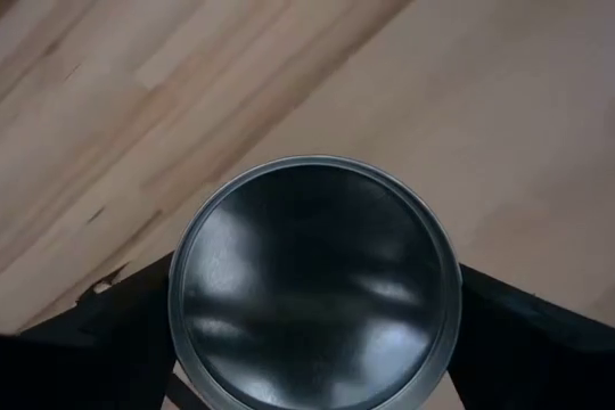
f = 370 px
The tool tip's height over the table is 3.7 inches.
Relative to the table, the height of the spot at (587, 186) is 0.0 inches.
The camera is 7.9 inches above the table.
